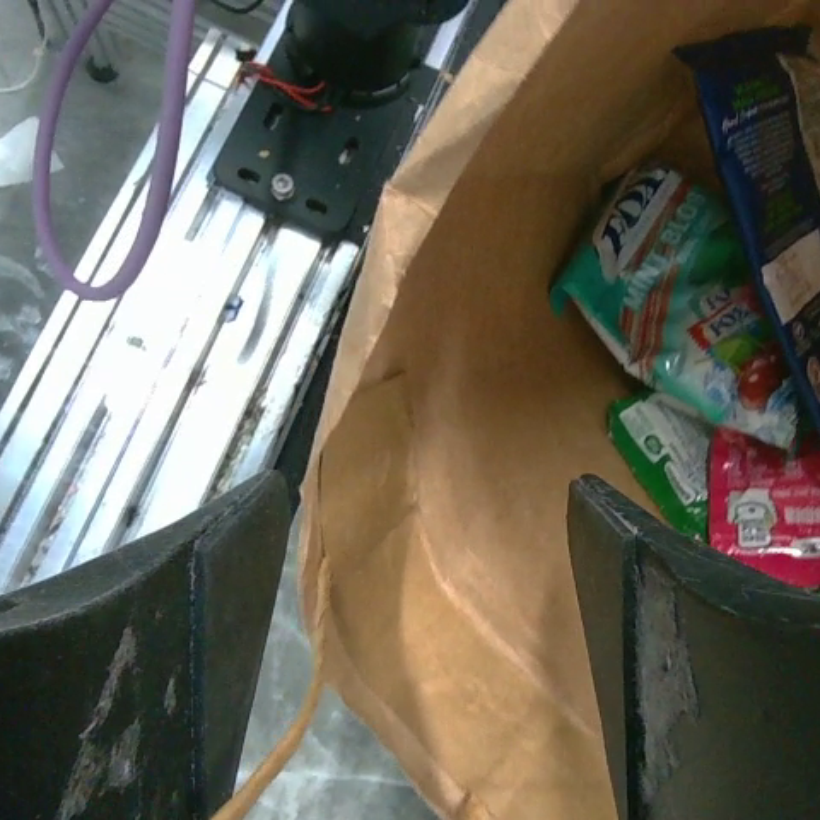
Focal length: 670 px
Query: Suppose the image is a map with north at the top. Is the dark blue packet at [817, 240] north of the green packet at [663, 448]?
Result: yes
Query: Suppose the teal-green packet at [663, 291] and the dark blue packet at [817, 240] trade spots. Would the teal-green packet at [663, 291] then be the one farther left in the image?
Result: no
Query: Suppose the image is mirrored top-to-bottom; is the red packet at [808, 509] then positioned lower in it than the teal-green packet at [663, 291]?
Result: no
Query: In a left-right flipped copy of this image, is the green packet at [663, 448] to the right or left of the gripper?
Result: left
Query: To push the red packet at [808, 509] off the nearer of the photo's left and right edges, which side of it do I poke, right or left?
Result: left
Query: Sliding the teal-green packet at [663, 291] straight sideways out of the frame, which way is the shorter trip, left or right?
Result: right
